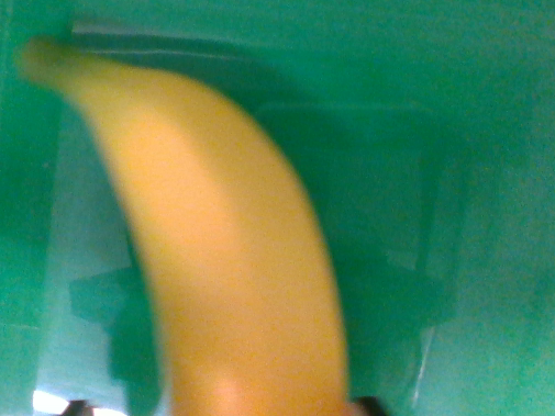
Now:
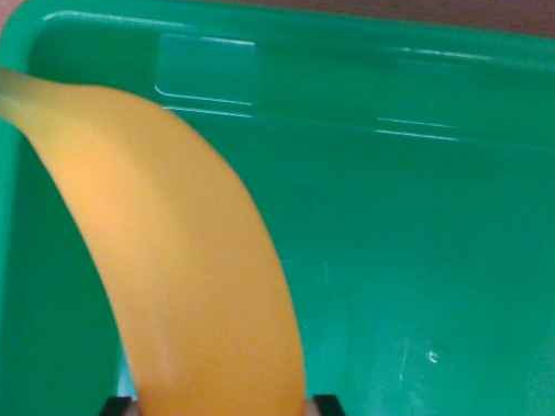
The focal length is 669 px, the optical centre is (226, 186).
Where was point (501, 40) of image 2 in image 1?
out of view
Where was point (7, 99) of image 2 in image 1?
moved
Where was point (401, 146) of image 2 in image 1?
out of view
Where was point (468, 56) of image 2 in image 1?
out of view
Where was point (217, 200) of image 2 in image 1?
moved
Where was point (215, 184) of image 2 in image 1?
moved
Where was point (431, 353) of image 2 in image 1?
out of view
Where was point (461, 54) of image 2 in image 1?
out of view
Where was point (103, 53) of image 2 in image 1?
out of view
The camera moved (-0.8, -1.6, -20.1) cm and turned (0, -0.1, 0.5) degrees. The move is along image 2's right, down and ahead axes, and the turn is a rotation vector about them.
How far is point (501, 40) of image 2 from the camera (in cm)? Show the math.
Same point in image 1: out of view, so can't triangulate
Depth ≈ 22.1 cm
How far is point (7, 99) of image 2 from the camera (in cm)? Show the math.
Same point in image 1: it moved, so can't triangulate
Depth ≈ 14.0 cm
